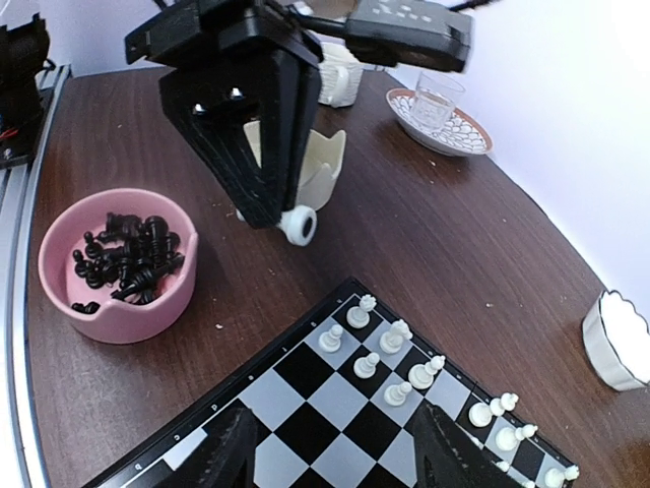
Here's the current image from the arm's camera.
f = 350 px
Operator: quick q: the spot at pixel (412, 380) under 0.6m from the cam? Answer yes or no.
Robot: Yes.
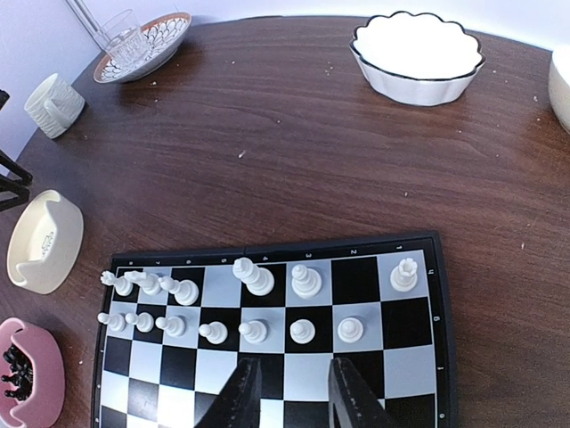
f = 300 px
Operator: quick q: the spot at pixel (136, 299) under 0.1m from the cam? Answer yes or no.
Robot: No.
